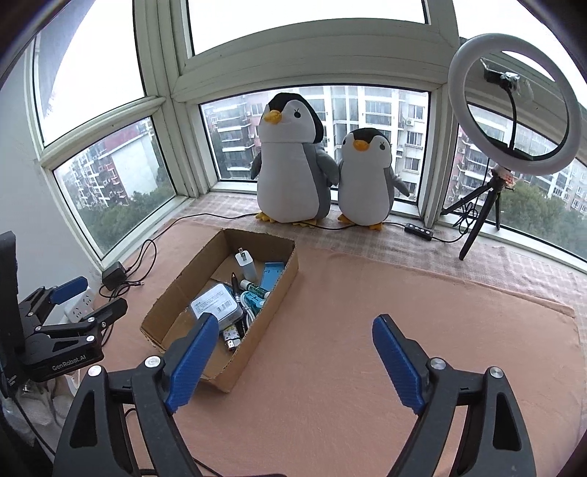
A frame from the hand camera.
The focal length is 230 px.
When you look at this photo, can you tell me which of the two, point x=393, y=351 or point x=143, y=337, is positioned farther away from the camera that took it? Answer: point x=143, y=337
If you measured straight from point x=403, y=178 to point x=101, y=246 with a ruler, what would you get? Round it. Spell it out. Answer: eighty-five centimetres
Checking: how far is point x=394, y=75 from my camera right now? Round it. Spell it out. Answer: thirty centimetres
Is point x=205, y=419 less than 10 centimetres out from the lens? Answer: no
Based on this photo, what's the distance between point x=251, y=293 and point x=394, y=75? Round it. Spell it out. Answer: forty-nine centimetres
Let me check the distance from point x=143, y=337 to point x=205, y=419. Round it. Spell it out. Answer: twenty-one centimetres
